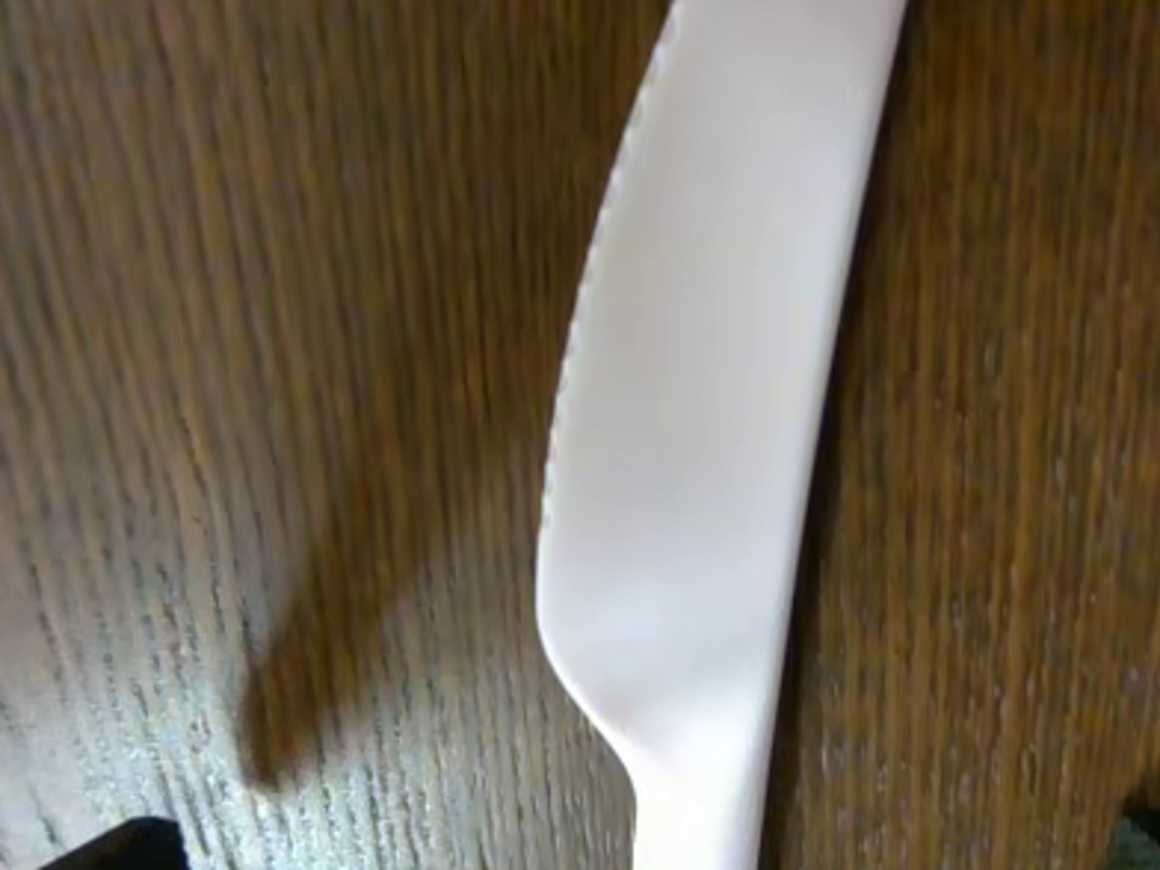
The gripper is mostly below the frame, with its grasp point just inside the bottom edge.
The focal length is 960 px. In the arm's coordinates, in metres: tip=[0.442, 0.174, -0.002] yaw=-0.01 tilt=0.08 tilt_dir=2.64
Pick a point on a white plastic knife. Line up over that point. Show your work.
White plastic knife: pixel (705, 312)
Spot straight below the gripper: (646, 846)
Offset right in the picture ≈ 0.004 m
Offset up in the picture ≈ 0.055 m
Picture right, in the arm's axes = (cos(yaw), sin(yaw)) = (cos(-0.01), sin(-0.01)) = (1.000, -0.010)
Picture up, in the arm's axes = (-sin(yaw), cos(yaw)) = (0.010, 1.000)
Move = offset right * picture right + offset up * picture up = 0.004 * (1.000, -0.010) + 0.055 * (0.010, 1.000) = (0.005, 0.055) m
New position = tip + move = (0.442, 0.174) + (0.005, 0.055) = (0.447, 0.229) m
Distance to move = sqrt(0.005^2 + 0.055^2) = 0.055 m
Lined up already (within 0.02 m)? 0.055 >= 0.02, so no
